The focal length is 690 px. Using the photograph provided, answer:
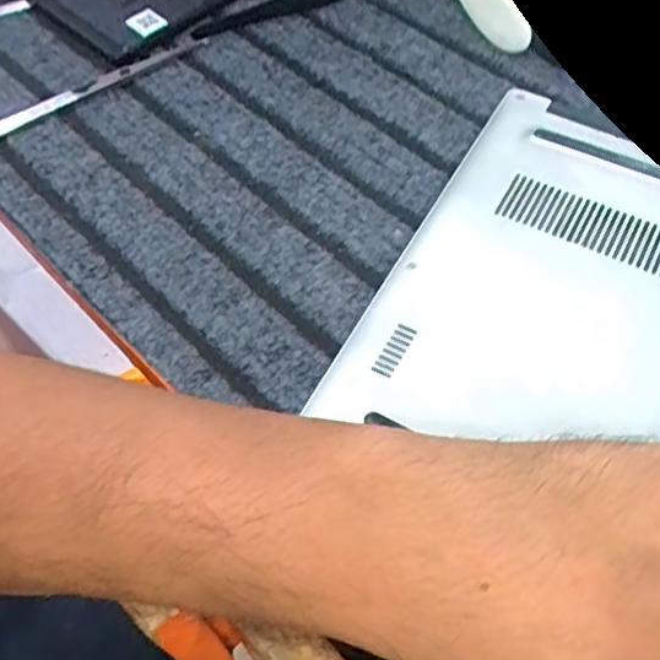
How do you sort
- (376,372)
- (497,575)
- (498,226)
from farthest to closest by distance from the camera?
(498,226) → (376,372) → (497,575)

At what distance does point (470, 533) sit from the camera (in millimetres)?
163

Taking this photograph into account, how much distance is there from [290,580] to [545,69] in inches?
11.83

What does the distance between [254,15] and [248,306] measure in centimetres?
19.7

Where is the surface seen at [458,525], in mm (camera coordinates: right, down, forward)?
(30, 46, 164)

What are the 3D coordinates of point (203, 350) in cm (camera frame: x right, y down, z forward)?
(-5.0, 0.8, 26.6)

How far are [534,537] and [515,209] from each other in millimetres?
158

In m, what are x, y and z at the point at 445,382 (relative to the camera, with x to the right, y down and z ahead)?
(0.040, 0.018, 0.243)

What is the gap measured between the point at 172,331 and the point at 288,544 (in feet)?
0.427

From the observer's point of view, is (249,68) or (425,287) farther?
(249,68)

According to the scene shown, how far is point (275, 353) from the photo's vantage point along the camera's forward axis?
265mm

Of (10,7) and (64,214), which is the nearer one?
(64,214)

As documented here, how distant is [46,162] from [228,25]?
5.17 inches

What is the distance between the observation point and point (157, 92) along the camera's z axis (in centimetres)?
34.6

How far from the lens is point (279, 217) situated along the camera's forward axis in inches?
11.93

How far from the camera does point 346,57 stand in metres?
0.363

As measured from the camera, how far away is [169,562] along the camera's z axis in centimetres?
16.7

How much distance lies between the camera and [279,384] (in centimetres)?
25.9

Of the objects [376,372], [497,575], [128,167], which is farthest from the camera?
[128,167]

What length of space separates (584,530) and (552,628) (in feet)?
0.079

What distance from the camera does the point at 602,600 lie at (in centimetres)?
15.5

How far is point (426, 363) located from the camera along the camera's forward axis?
0.245 m

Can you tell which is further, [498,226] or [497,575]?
[498,226]
